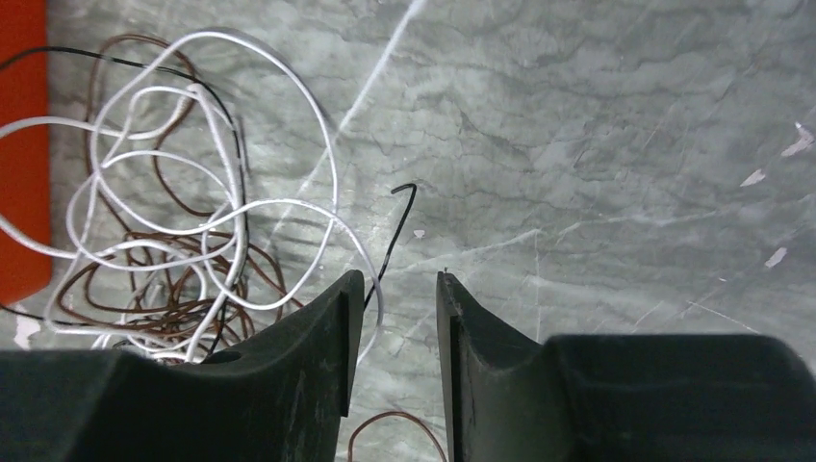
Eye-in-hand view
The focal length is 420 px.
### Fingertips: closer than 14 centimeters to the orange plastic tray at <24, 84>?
No

